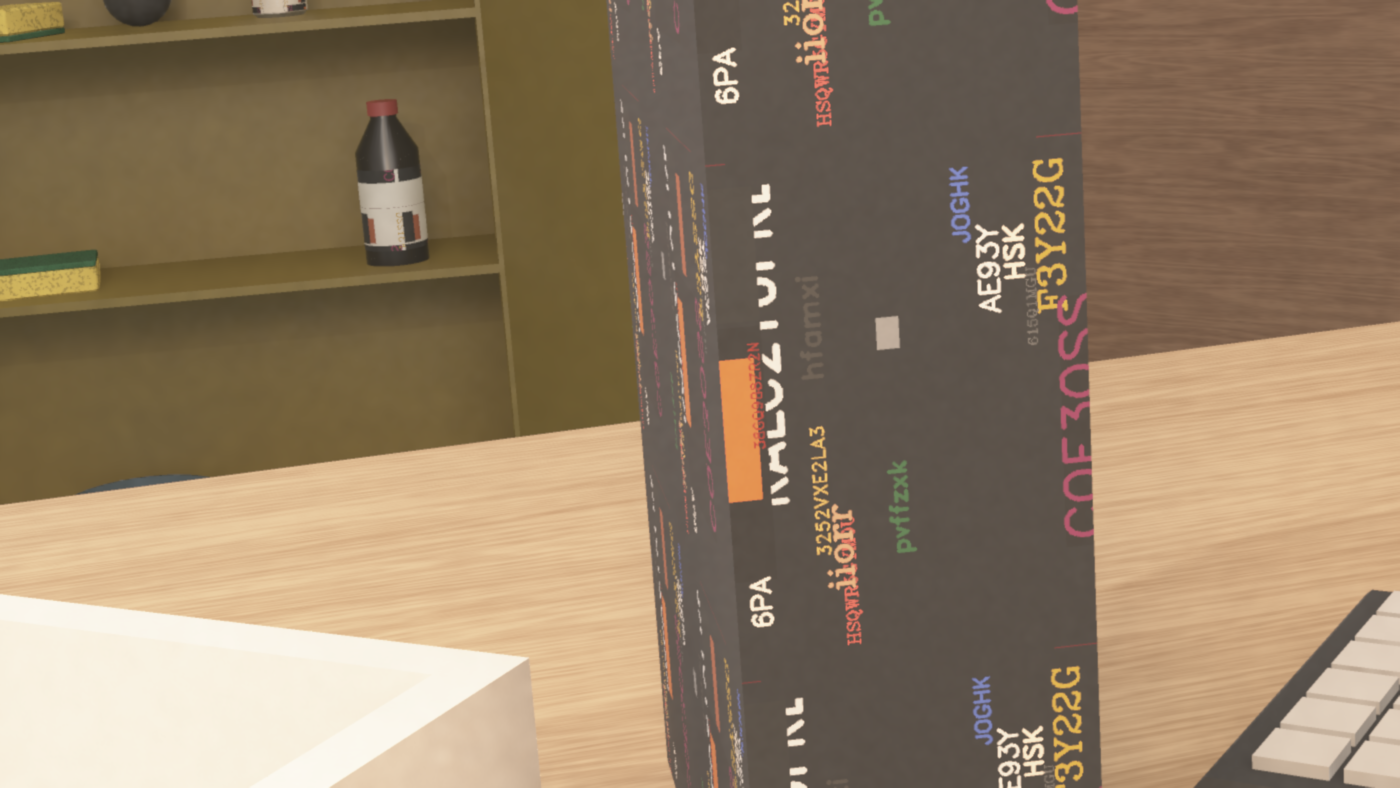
Input: Which would the camera see as farther away: the spot at (913, 641) or the spot at (46, 591)?
Output: The spot at (46, 591).
Input: In terms of distance to the camera, which is greater: the spot at (930, 571) or the spot at (1113, 694)?
Output: The spot at (1113, 694).
Input: How far into the scene is the spot at (901, 564), counting from the camera? Report lengths in centimeters.
Output: 35 cm.
Input: Does the spot at (382, 657) lie farther from the camera than the spot at (1183, 630)?
Output: No.
Input: The spot at (1183, 630) is how far from the spot at (382, 657)? Report lengths in centimeters.
Output: 27 cm.
